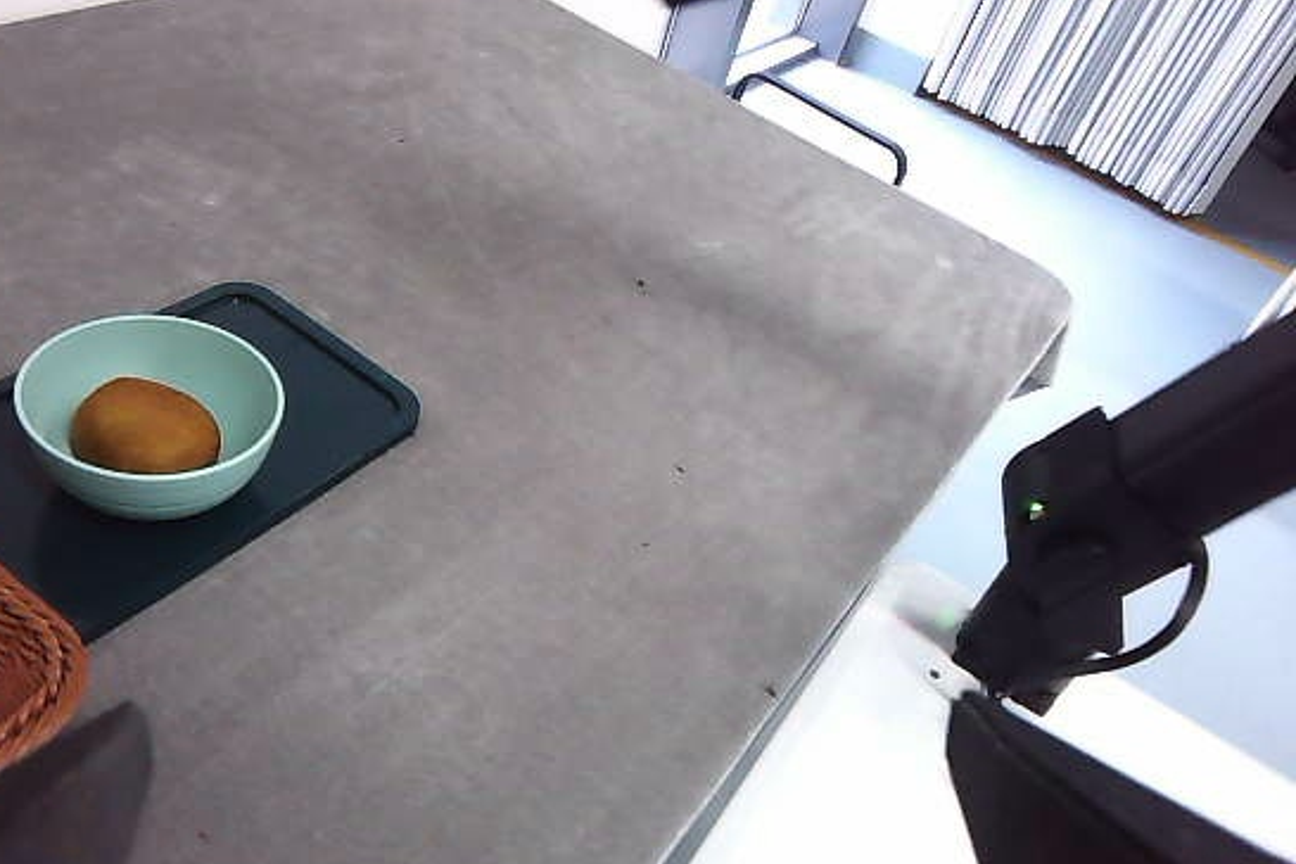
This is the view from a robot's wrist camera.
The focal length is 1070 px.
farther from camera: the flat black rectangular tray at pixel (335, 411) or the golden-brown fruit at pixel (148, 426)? the flat black rectangular tray
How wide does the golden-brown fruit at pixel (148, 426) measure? 0.068 metres
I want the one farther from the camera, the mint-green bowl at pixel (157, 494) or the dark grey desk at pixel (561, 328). the dark grey desk
